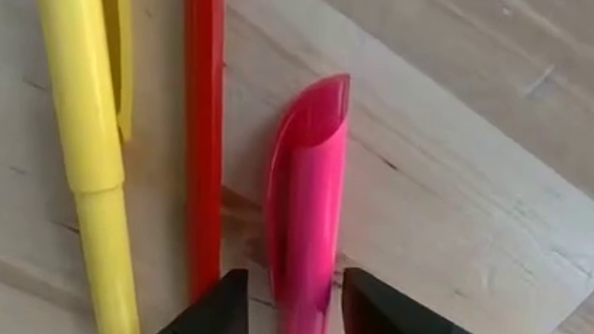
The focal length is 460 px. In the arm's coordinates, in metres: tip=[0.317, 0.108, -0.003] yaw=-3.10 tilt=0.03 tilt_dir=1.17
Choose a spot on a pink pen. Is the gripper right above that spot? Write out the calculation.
Pink pen: pixel (303, 194)
Going straight down, the gripper lands at: (301, 286)
Error right in the picture ≈ 0.000 m
Error up in the picture ≈ 0.024 m
Picture right, in the arm's axes = (cos(yaw), sin(yaw)) = (cos(-3.10), sin(-3.10)) = (-0.999, -0.042)
Picture up, in the arm's axes = (-sin(yaw), cos(yaw)) = (0.042, -0.999)
Move = error right · picture right + error up · picture up = 0.000 · (-0.999, -0.042) + 0.024 · (0.042, -0.999) = (0.001, -0.024) m
Target = tip + move = (0.317, 0.108) + (0.001, -0.024) = (0.318, 0.084) m
Length of the move = √(0.001² + (-0.024)²) = 0.024 m
Lined up (within 0.02 m)? 0.024 ≥ 0.02, so no
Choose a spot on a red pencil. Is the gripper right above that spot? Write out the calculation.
Red pencil: pixel (207, 136)
Going straight down, the gripper lands at: (301, 286)
Error right in the picture ≈ -0.022 m
Error up in the picture ≈ 0.035 m
Picture right, in the arm's axes = (cos(yaw), sin(yaw)) = (cos(-3.10), sin(-3.10)) = (-0.999, -0.042)
Picture up, in the arm's axes = (-sin(yaw), cos(yaw)) = (0.042, -0.999)
Move = error right · picture right + error up · picture up = -0.022 · (-0.999, -0.042) + 0.035 · (0.042, -0.999) = (0.023, -0.034) m
Target = tip + move = (0.317, 0.108) + (0.023, -0.034) = (0.340, 0.074) m
Length of the move = √(0.023² + (-0.034)²) = 0.041 m
Lined up (within 0.02 m)? 0.041 ≥ 0.02, so no
